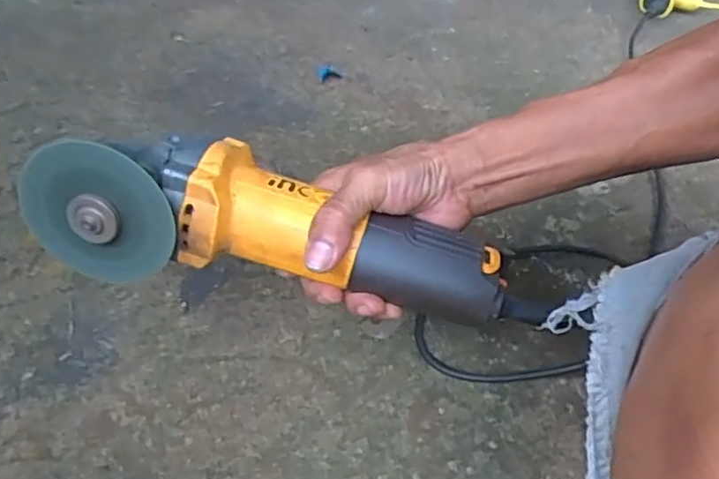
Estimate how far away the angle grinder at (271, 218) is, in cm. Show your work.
Opposite edges: (16, 191), (496, 248)
True span ≈ 29.5 cm
Span in the image = √((496 − 16)² + (248 − 191)²) = 483 px
Focal length ≈ 620 px
Depth = focal length × true span / span in the image = 620 × 29.5 / 483 = 37.9 cm
